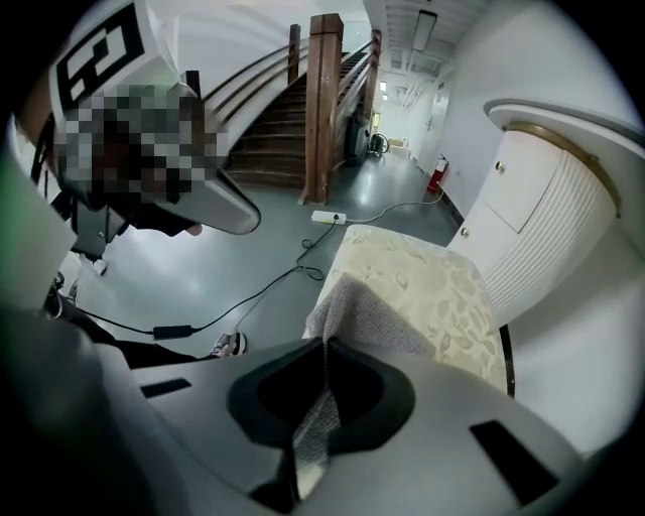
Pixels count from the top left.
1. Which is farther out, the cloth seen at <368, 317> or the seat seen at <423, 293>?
The seat, I'd say.
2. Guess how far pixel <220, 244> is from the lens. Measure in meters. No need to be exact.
I'd estimate 0.83 meters.
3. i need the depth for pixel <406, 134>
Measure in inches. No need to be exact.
Pixel <406, 134> sits about 121 inches away.
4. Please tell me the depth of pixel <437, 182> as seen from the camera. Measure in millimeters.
Roughly 1562 millimeters from the viewpoint.
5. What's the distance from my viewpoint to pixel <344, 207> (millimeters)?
Depth: 1170 millimeters.
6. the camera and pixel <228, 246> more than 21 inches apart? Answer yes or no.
Yes.
